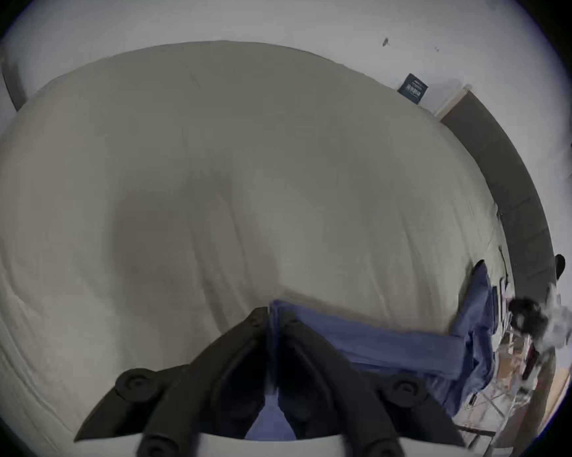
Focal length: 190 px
- How far is the spot at pixel (x=347, y=280) located from the spot at pixel (x=363, y=91), in cm?
- A string stretched from the spot at pixel (x=347, y=280) to the spot at pixel (x=363, y=91) would measure 52.0 centimeters.
- What distance is the spot at pixel (x=348, y=245) from the camera at, in cm?
- From the lens, the spot at pixel (x=348, y=245) is about 17.7 centimeters away.
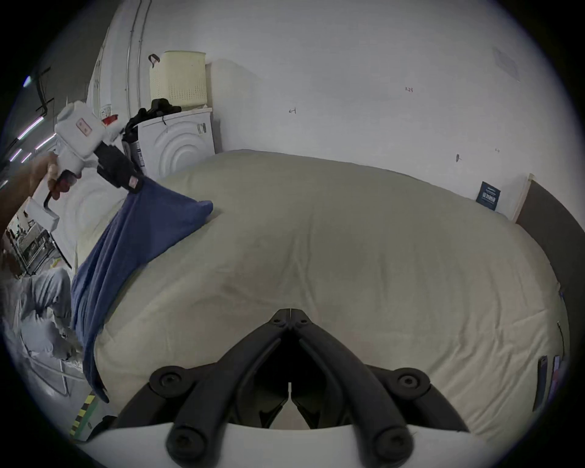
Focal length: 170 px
- How far is the spot at pixel (x=164, y=277) located from the spot at pixel (x=207, y=276), in cm?
- A string stretched from the spot at pixel (x=164, y=277) to the spot at pixel (x=207, y=276) would measure 8.8 centimeters.
- What distance is the spot at pixel (x=170, y=338) from the camera at, in cm?
- From the lens, the spot at pixel (x=170, y=338) is about 16.6 centimeters away.
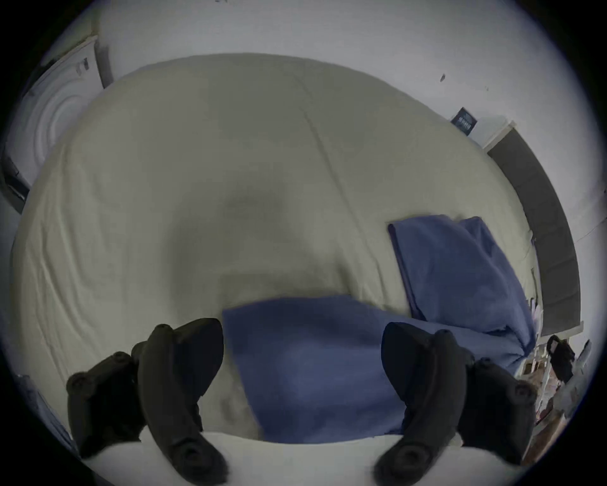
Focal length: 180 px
- How far is the spot at pixel (x=358, y=346) located from the spot at pixel (x=403, y=230), in cm?
- A string stretched from the spot at pixel (x=358, y=346) to the spot at pixel (x=403, y=230) would measure 12.1 centimeters.
- What distance is the spot at pixel (x=243, y=147) from the camera at, in cm?
- From the lens, the spot at pixel (x=243, y=147) is about 16.3 centimeters away.
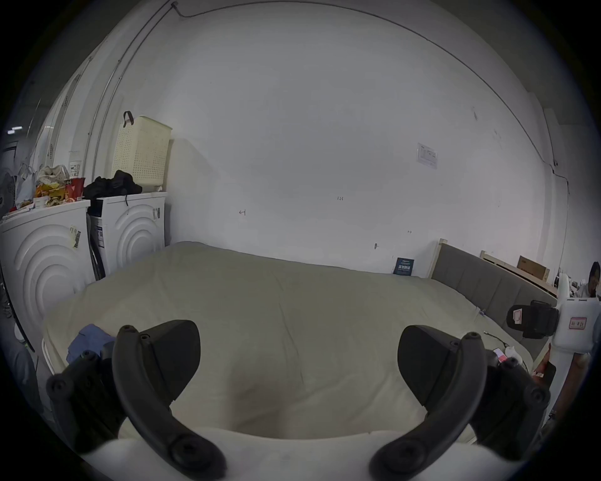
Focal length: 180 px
- How far is the spot at pixel (x=399, y=379) located from the spot at pixel (x=205, y=380), in cm?
- A string stretched from the spot at pixel (x=399, y=379) to the spot at pixel (x=205, y=380) would measure 50.3 centimeters.
- What distance is the spot at pixel (x=416, y=201) from the camera at, in cm?
- From the lens, the spot at pixel (x=416, y=201) is about 115.3 centimeters away.
